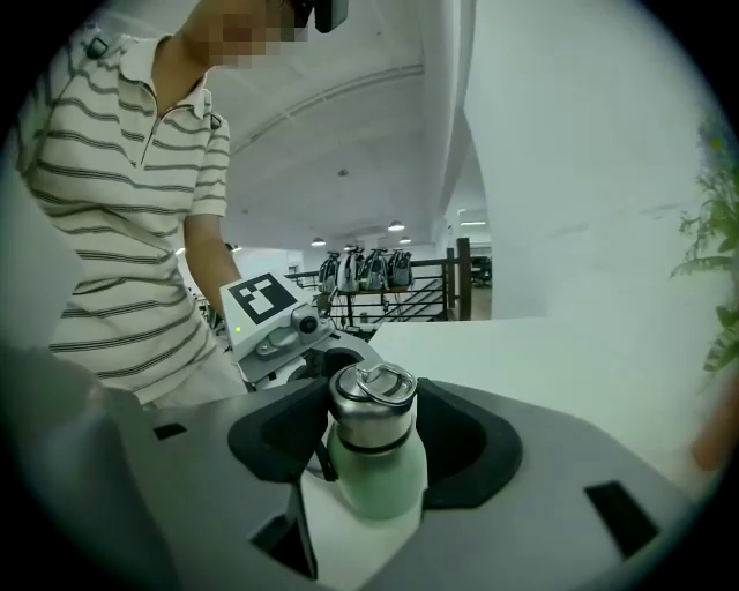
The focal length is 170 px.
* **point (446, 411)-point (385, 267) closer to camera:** point (446, 411)
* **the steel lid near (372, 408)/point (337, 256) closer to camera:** the steel lid near (372, 408)
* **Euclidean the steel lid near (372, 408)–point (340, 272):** 1906 mm
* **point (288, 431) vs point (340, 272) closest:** point (288, 431)
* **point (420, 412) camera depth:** 95 mm
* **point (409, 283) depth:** 2088 mm
